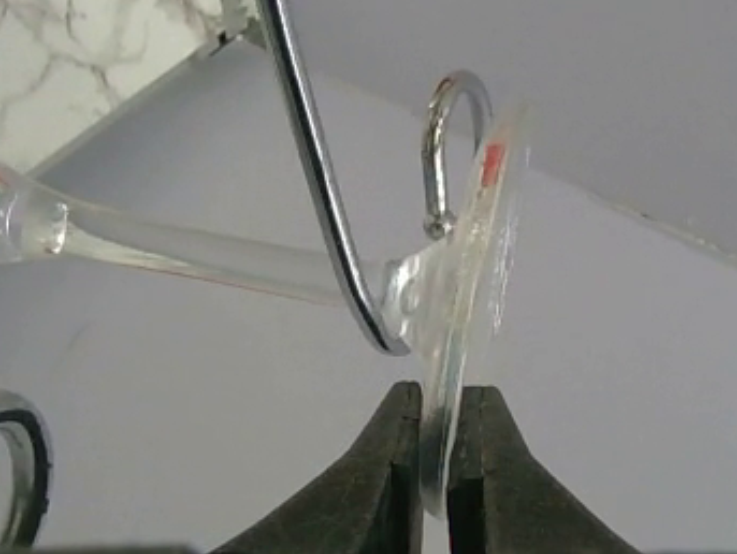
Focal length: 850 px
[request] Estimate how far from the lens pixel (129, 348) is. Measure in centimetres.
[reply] The depth is 49.4 cm.
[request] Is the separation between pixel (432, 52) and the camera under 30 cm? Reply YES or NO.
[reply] NO.
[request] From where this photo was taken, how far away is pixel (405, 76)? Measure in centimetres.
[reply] Maybe 58.5 cm.
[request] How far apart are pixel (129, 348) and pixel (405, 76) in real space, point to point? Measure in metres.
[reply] Roughly 0.255 m in a straight line.
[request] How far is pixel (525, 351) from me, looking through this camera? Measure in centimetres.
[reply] Roughly 48.0 cm.
